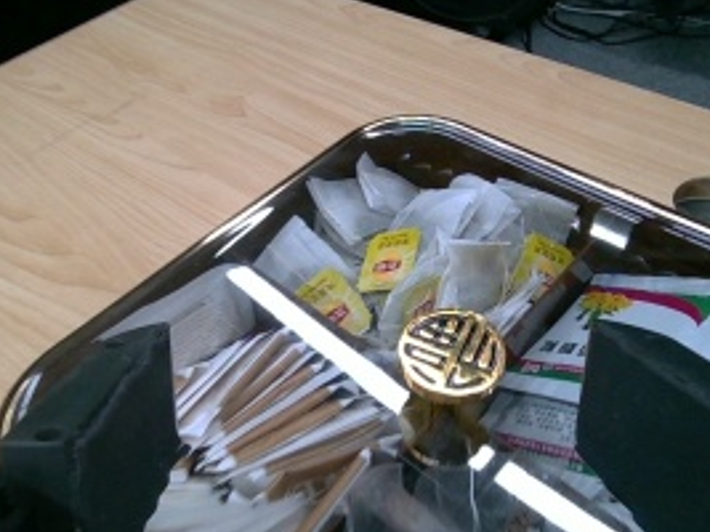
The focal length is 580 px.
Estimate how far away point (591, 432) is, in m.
0.094
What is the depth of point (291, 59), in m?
0.470
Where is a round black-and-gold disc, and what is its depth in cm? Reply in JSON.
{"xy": [448, 349], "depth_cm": 18.1}
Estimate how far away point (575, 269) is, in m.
0.256
